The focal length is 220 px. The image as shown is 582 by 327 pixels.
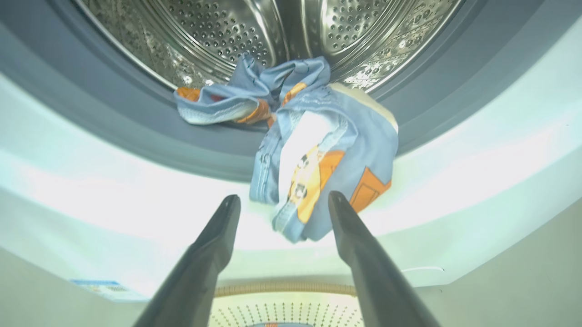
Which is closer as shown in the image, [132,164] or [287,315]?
[132,164]

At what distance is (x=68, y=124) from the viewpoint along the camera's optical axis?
0.127 m

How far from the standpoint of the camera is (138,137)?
160 millimetres

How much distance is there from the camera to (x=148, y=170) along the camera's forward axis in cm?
15.4

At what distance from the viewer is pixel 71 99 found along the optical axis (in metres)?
0.132

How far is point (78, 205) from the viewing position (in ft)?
0.515

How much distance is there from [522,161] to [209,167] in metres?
0.226

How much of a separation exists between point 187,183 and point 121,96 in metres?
0.085

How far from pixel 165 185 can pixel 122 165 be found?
3.0 cm

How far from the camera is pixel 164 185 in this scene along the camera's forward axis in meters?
0.161

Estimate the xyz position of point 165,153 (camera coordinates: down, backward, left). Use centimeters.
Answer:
(-0.3, -16.5, 9.1)

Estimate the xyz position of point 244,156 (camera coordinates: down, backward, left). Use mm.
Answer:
(-1, -197, 39)

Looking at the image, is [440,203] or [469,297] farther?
[469,297]

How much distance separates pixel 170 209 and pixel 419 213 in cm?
20.0

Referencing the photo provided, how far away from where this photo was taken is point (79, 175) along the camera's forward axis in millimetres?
144

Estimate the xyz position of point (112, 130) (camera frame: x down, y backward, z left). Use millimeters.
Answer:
(-18, -148, 118)

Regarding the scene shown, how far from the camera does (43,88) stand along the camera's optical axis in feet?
0.387

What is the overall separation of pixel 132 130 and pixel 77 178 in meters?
0.046

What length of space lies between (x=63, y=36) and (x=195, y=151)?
11.1 cm

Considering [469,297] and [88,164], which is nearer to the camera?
[88,164]

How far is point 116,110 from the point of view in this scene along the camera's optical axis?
0.519 feet
